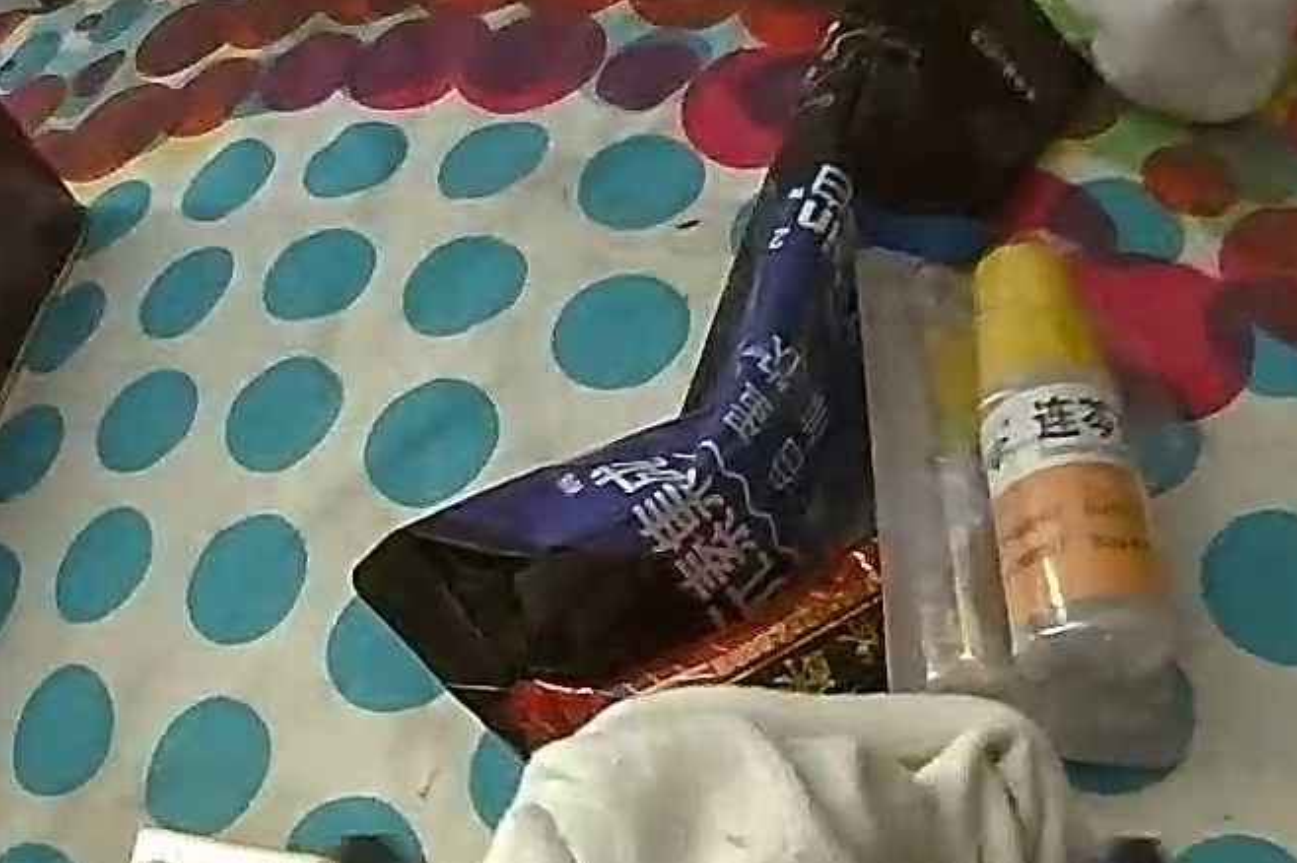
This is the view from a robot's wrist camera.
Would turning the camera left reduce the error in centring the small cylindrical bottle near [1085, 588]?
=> no
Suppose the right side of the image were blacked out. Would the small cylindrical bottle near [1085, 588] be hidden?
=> yes
